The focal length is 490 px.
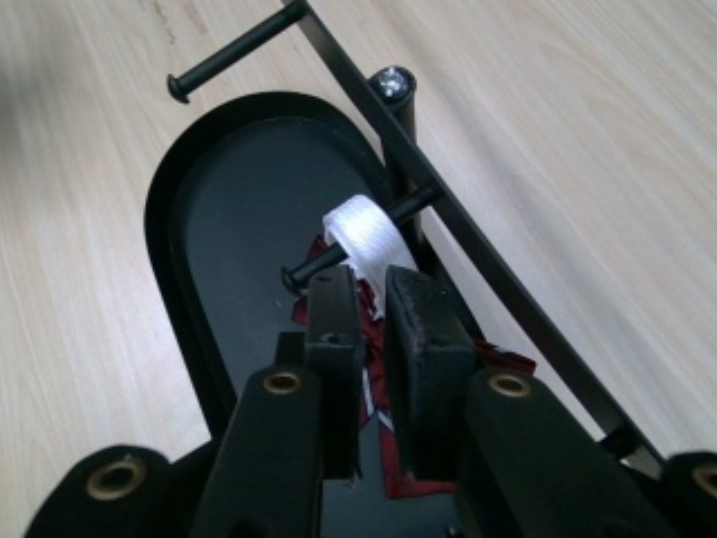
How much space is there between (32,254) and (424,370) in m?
0.365

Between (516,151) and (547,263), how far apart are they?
0.074 metres

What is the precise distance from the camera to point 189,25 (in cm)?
38.0

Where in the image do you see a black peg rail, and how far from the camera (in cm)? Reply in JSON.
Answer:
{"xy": [473, 249], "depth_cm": 9.8}

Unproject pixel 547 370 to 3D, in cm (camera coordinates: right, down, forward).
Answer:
(10.3, 5.6, 27.5)

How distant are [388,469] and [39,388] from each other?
235 mm

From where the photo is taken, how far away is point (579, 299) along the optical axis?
28.6 centimetres

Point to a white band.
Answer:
[357,236]

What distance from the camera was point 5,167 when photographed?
36.5 centimetres

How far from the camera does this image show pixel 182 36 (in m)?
0.378

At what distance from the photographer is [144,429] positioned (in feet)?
0.958

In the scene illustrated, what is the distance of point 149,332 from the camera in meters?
0.310

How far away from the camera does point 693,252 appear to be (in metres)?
0.285

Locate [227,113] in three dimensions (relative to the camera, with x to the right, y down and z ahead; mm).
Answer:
(-88, -105, 321)

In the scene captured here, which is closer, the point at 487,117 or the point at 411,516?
the point at 411,516

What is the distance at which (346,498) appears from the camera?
0.873 feet

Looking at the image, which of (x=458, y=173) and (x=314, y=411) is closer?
(x=314, y=411)

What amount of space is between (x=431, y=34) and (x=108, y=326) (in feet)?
0.985

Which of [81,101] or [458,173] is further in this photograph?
[81,101]
